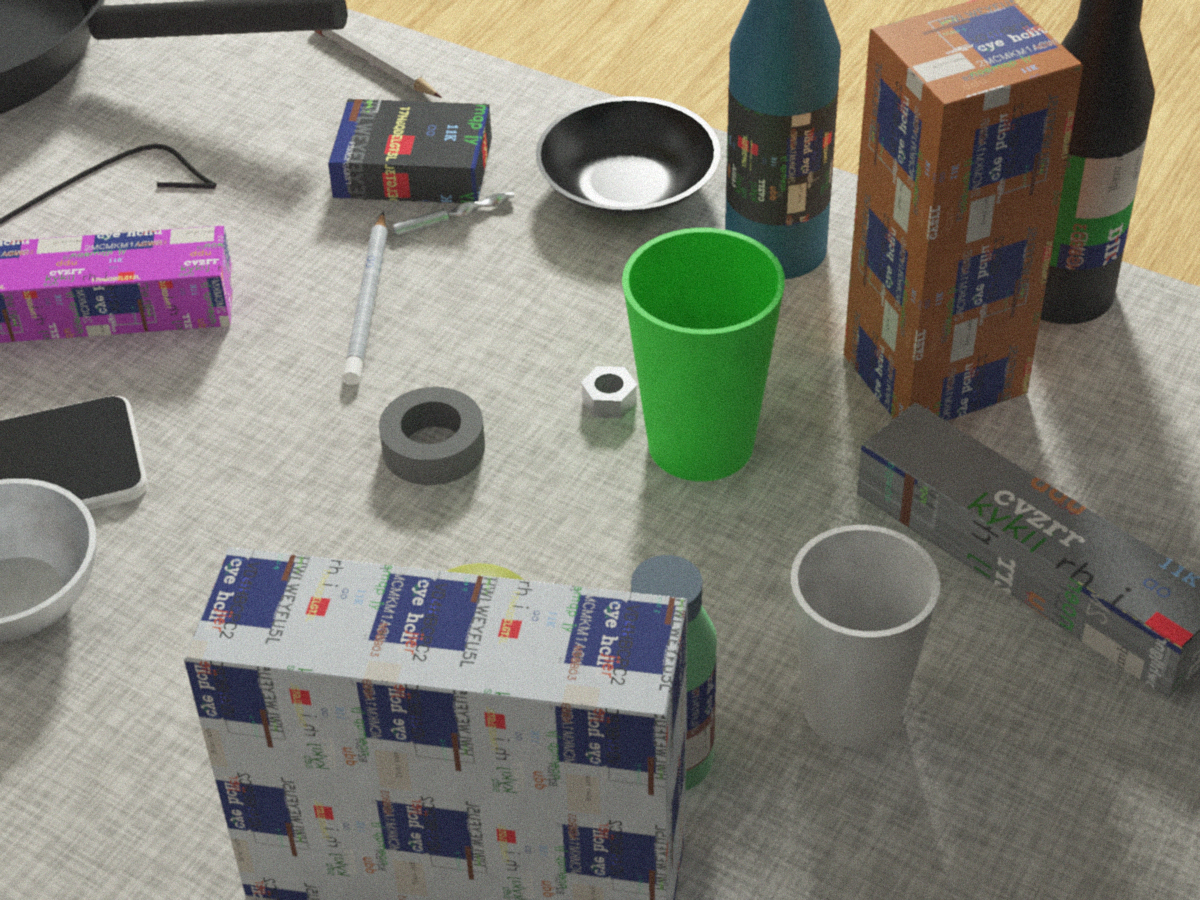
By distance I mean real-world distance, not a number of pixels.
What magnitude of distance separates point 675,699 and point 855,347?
375mm

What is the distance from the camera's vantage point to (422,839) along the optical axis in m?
0.857

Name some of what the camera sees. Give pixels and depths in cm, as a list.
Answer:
- box (957, 204): 100.0 cm
- bowl (627, 155): 127.4 cm

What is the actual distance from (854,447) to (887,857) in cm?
25.5

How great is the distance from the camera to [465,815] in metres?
0.839

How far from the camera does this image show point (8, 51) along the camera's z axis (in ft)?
4.490

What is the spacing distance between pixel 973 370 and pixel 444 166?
0.345m

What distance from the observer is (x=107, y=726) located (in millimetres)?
980

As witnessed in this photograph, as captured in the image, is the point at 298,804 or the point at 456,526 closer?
the point at 298,804

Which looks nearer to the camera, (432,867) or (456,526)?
(432,867)

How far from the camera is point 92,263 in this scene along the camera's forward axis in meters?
1.161

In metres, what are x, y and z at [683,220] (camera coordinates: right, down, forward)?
(0.049, -0.136, 1.235)

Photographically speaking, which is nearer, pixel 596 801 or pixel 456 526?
pixel 596 801

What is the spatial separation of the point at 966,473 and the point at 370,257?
0.378m

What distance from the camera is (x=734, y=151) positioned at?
115.0cm

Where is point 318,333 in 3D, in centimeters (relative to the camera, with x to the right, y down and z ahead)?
(-15.8, -6.6, 117.2)

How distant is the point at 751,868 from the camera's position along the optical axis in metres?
0.917

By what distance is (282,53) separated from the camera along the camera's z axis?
1.367m
